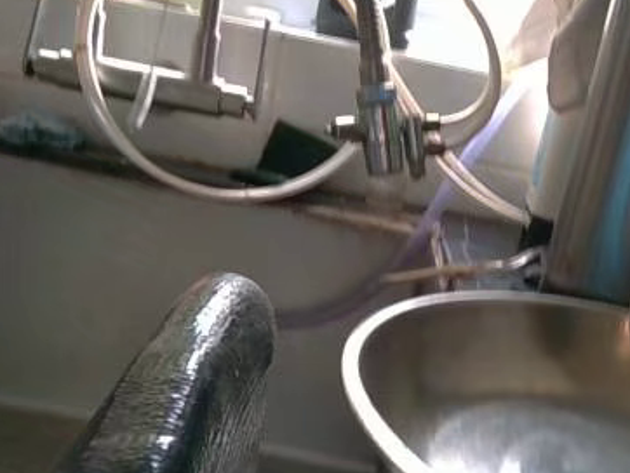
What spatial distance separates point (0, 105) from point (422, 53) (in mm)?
369

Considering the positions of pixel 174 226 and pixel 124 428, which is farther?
pixel 174 226

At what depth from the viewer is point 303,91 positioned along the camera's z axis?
1.978 feet

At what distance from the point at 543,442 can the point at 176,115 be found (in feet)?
1.512

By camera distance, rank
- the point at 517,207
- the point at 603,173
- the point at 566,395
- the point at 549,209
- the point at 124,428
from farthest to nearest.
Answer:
the point at 517,207
the point at 549,209
the point at 603,173
the point at 566,395
the point at 124,428

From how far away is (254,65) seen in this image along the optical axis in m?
0.587

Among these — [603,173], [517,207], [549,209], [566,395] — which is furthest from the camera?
[517,207]

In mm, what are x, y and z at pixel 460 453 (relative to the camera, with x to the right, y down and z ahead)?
(45, 67, 211)

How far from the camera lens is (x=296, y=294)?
588 mm

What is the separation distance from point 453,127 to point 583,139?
3.90 inches

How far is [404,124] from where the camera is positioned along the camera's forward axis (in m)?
0.433

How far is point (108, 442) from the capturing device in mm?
62

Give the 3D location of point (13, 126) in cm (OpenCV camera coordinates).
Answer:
(-24.7, -9.1, 59.8)

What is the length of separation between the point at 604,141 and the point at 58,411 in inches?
20.24

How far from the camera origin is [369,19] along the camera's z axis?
42.1cm

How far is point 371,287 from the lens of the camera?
0.576 m

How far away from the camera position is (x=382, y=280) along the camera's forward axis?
0.573 metres

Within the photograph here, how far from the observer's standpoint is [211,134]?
0.614 m

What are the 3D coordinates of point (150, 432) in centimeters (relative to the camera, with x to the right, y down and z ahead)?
(-1.5, 1.7, 6.3)

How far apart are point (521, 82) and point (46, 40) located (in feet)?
1.315

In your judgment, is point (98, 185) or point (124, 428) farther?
point (98, 185)

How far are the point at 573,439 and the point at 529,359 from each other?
36 millimetres

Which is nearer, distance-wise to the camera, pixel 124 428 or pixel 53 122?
pixel 124 428
